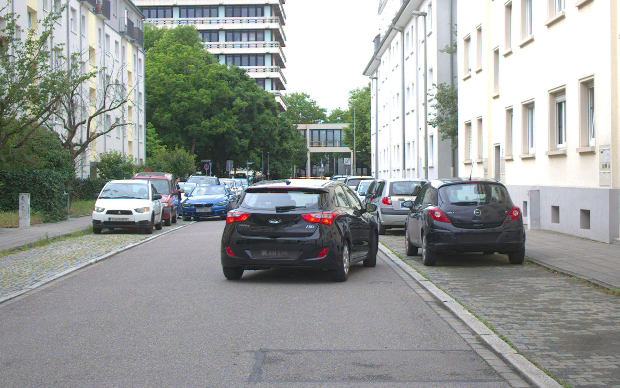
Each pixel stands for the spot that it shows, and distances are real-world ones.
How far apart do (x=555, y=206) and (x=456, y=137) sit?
23.1 meters

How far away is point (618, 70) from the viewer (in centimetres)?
2125

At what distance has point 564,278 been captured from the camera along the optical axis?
52.9 ft

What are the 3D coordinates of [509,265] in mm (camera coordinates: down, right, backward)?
(1241, 3327, -18317)

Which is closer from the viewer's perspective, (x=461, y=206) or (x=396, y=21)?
(x=461, y=206)

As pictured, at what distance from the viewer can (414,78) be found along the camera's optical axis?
210ft

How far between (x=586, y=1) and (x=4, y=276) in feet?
44.0

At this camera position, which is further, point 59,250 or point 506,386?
point 59,250

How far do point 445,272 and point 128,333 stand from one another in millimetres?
7626

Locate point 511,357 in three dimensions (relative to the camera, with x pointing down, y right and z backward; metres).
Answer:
(1.40, 1.72, -9.30)

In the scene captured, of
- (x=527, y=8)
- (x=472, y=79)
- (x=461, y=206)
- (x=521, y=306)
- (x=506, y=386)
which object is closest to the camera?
(x=506, y=386)

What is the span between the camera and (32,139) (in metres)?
41.1

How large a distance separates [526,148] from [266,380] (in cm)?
2413

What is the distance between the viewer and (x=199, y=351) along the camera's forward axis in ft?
31.5

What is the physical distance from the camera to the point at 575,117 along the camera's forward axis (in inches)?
972

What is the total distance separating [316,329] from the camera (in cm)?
1097

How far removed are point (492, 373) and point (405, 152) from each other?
59225mm

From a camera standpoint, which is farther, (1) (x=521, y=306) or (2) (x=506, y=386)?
(1) (x=521, y=306)

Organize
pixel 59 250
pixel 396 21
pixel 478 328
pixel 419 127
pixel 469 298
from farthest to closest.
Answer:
pixel 396 21 > pixel 419 127 > pixel 59 250 > pixel 469 298 > pixel 478 328

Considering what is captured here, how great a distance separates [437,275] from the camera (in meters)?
16.6

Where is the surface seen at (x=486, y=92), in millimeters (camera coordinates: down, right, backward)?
(-3318, 6149, -38161)

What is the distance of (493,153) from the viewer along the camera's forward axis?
36.8 m

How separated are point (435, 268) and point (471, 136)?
79.9ft
